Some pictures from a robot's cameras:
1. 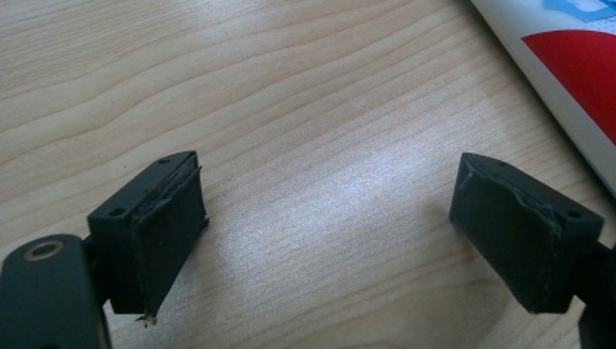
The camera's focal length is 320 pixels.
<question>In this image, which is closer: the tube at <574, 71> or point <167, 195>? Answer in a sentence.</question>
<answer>Weighing the tube at <574, 71> against point <167, 195> for camera distance, the nearer is point <167, 195>.</answer>
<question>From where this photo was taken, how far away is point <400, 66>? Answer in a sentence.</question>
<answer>The camera sees point <400, 66> at a depth of 132mm.</answer>
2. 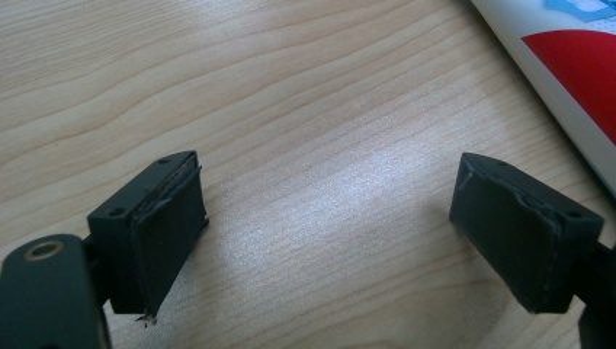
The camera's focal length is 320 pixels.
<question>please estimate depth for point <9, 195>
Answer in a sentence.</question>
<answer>Relative to the camera, point <9, 195> sits at a depth of 106mm.</answer>
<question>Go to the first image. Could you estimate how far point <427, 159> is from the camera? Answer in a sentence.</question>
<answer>By my estimate, point <427, 159> is 115mm from the camera.</answer>
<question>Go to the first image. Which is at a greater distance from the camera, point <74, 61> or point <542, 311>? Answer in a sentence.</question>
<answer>Depth comparison of point <74, 61> and point <542, 311>: the farther is point <74, 61>.</answer>
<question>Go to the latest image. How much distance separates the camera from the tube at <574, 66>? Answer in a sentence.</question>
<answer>In camera coordinates, the tube at <574, 66> has a depth of 104mm.</answer>
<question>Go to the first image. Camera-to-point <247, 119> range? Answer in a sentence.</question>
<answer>The distance between the camera and point <247, 119> comes out to 120mm.</answer>
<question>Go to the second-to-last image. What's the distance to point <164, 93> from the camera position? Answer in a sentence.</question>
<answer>The camera is separated from point <164, 93> by 124mm.</answer>
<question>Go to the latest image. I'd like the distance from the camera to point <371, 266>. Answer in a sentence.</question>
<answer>The distance between the lens and point <371, 266> is 100mm.</answer>
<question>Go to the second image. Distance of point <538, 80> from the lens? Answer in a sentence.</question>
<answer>From the lens, point <538, 80> is about 118mm away.</answer>
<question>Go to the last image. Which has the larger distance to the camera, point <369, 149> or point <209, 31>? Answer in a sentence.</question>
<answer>Of the two, point <369, 149> and point <209, 31>, the farther is point <209, 31>.</answer>
